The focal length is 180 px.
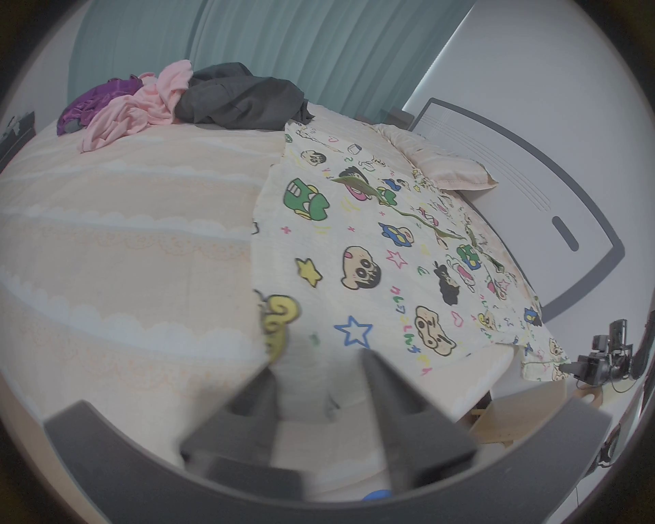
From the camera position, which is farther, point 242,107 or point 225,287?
point 242,107

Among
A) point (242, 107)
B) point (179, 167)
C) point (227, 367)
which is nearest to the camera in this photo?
point (227, 367)

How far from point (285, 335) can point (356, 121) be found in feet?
4.319

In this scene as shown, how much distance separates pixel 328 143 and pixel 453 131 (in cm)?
103.9

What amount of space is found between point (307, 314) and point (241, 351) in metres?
0.042

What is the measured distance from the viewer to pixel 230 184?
14.9 cm

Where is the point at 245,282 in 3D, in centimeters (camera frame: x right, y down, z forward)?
(-5.0, 1.2, 10.1)

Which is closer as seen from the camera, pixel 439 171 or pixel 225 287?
pixel 225 287

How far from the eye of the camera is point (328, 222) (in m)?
0.160

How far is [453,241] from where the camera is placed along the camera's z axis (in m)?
0.277

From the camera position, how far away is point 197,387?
0.060 m

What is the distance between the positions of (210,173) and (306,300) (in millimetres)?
160

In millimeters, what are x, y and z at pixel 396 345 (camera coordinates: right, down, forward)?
(51, 60, 116)

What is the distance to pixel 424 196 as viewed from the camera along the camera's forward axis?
1.287 ft

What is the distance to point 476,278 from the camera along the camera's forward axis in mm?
234

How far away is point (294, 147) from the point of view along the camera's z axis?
236mm

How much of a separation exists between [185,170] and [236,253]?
0.124m

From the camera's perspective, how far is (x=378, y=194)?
0.769ft

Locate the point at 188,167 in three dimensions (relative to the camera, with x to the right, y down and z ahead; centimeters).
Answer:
(-14.4, -9.9, 14.1)

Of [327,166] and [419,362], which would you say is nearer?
[419,362]

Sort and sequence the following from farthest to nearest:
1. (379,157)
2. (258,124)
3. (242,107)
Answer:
(379,157) → (258,124) → (242,107)

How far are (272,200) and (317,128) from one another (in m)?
0.396

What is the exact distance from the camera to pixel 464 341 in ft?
0.484
